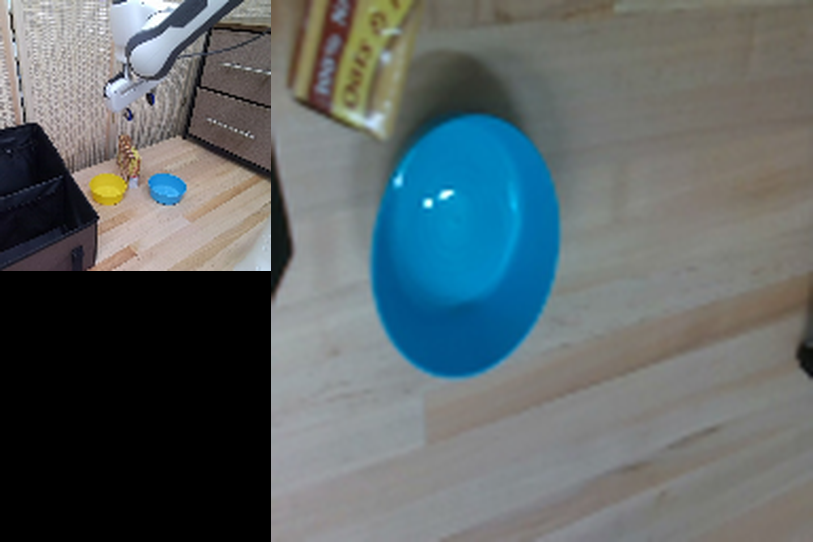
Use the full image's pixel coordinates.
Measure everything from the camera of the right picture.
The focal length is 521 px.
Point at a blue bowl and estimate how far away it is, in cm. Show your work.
Position in the image: (467, 243)
Edge pixels: (374, 246), (557, 246)
Size in pixels = 557 - 374 = 183 px
Physical size ≈ 13.7 cm
Distance from the camera = focal length × physical size / size in pixels = 521 × 13.7 / 183 = 39.0 cm
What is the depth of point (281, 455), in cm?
41.4
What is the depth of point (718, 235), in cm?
48.4
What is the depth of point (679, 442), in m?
0.552
